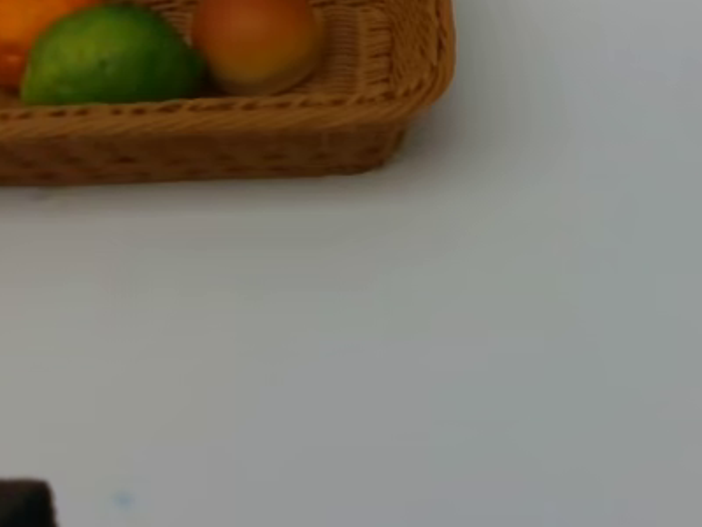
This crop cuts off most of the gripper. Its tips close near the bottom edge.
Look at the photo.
### From the tips of the fingers, how far forward along the approach axis is the tan basket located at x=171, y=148? Answer in a sentence.
Along where the gripper points, the separation between its tips and the tan basket is 37.4 cm.

### Which direction and how far sideways to align the fingertips with the tan basket? Answer in a sentence.
With respect to the gripper tips, the lateral displacement of the tan basket is 12.2 cm left.

